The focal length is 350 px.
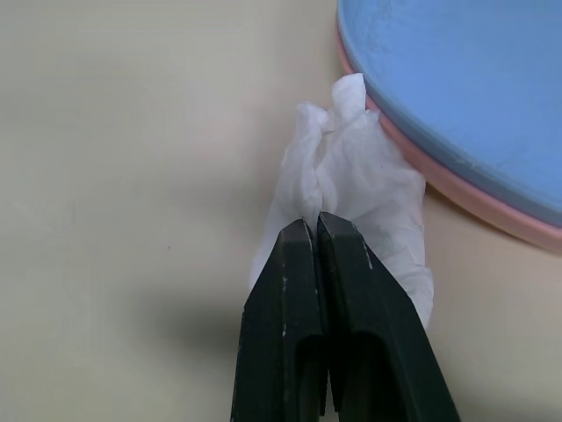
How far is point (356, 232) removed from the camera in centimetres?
7.6

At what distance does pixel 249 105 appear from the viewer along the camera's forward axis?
0.485 ft

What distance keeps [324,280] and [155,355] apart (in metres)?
0.062

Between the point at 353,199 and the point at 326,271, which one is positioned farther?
the point at 353,199

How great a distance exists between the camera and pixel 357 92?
11.4 cm

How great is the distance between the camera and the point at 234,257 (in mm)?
112

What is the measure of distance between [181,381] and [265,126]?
94mm

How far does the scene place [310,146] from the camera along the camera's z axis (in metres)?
0.108

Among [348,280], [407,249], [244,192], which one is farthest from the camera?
[244,192]

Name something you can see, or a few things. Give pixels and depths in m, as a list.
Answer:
- white tissue (351,176): 0.103 m

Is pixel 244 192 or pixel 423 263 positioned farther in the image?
pixel 244 192

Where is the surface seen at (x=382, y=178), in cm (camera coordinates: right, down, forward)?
(3.1, -0.9, 10.3)

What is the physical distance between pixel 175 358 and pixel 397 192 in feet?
0.267

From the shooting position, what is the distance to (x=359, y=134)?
0.106 meters

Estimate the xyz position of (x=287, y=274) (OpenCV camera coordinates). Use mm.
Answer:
(2, 13, 66)

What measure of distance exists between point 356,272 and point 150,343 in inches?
2.81

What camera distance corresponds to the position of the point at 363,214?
0.100 metres

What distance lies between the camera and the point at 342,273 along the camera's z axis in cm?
6.4
